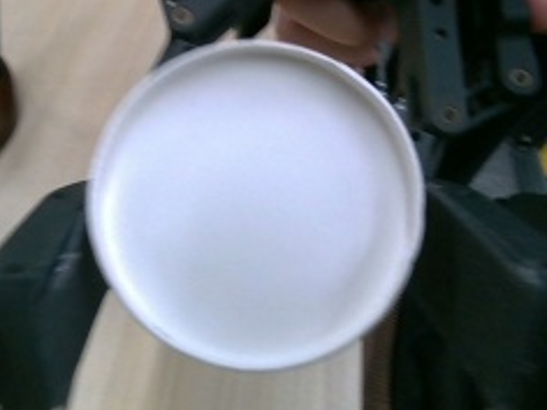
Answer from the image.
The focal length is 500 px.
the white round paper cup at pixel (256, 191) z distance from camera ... 91mm
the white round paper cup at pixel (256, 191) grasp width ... 58mm
